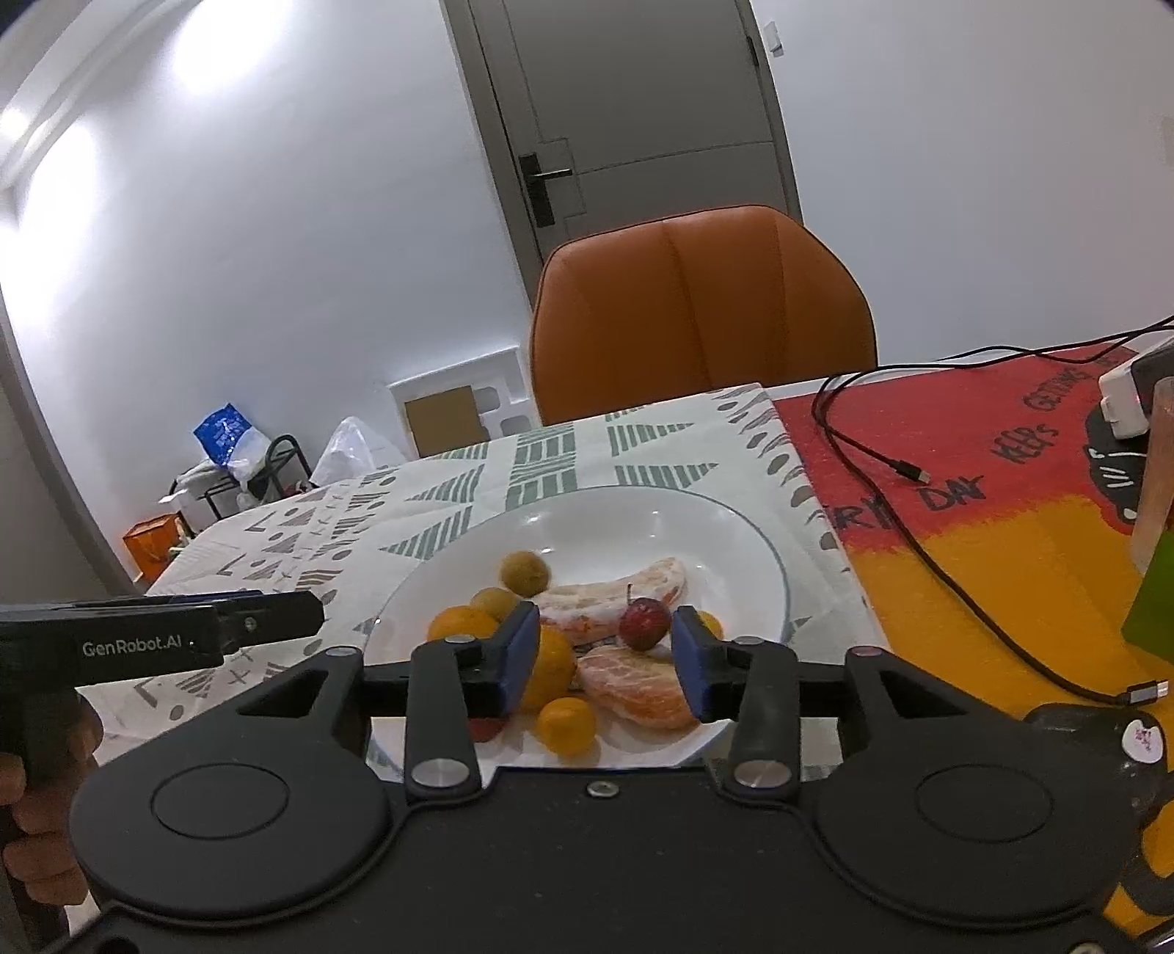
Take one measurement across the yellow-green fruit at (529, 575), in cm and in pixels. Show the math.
True size ≈ 2.9 cm
Edge pixels: (502, 560), (547, 586)
Size in pixels = √((547 - 502)² + (586 - 560)²) = 52 px
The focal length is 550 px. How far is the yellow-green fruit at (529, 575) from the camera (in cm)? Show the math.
Depth = focal length × true size / size in pixels = 550 × 2.9 / 52 = 30.7 cm
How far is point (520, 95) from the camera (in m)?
1.316
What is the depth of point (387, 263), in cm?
156.0
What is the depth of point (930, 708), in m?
0.069
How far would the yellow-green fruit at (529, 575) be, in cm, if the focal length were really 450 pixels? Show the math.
Depth = focal length × true size / size in pixels = 450 × 2.9 / 52 = 25.1 cm
